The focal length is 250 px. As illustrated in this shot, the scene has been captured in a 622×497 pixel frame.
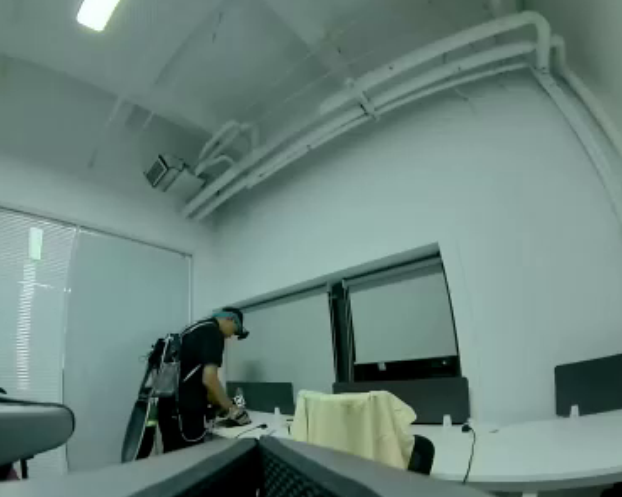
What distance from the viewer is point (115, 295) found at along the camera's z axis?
1.775 m

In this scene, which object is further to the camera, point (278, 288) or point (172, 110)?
point (172, 110)

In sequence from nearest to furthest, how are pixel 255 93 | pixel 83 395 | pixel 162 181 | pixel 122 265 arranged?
pixel 83 395 → pixel 122 265 → pixel 255 93 → pixel 162 181

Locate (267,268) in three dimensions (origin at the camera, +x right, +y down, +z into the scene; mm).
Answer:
(-382, 171, 2228)

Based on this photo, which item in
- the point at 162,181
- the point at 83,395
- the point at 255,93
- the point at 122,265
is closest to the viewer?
the point at 83,395

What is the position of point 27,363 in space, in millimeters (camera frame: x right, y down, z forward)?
(-2000, 687, 1012)

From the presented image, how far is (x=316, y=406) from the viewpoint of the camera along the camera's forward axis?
636mm

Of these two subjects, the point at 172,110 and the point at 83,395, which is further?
the point at 172,110

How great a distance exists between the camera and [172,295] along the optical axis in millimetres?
2224

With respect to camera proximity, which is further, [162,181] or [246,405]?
[162,181]

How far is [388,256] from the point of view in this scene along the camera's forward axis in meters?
1.663

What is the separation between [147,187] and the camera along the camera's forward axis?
2391mm

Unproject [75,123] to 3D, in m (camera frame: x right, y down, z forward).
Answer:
(-2.231, -1.425, 1.896)

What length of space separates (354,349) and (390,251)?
720 millimetres

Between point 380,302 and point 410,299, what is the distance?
8.30 inches

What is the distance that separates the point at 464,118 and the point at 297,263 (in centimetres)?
158.9

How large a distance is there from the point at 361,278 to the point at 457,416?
109.5 centimetres

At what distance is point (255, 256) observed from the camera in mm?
2367

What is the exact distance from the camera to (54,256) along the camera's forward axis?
4.762 feet

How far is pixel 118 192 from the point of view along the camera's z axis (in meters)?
2.109

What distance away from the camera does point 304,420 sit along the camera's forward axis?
64.2 centimetres

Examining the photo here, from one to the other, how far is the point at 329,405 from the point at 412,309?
1187 millimetres

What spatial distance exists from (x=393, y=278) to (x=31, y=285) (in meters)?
2.695
